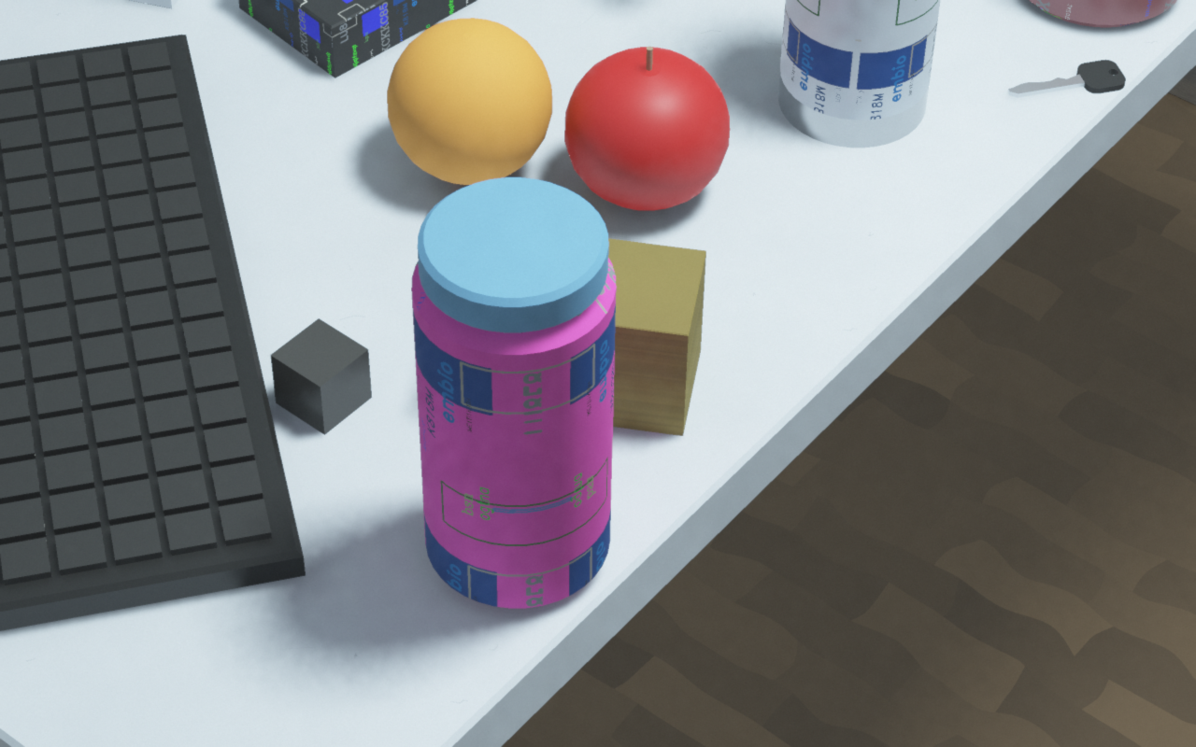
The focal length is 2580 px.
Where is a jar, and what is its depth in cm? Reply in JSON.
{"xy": [515, 390], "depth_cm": 81.2}
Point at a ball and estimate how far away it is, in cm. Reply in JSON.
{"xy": [469, 101], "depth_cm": 100.4}
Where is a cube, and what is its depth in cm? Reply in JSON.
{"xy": [321, 375], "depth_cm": 93.9}
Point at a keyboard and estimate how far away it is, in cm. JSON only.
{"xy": [125, 347], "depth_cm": 96.0}
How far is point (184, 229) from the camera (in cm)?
100.6
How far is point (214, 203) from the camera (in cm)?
102.2
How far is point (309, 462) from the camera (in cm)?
94.3
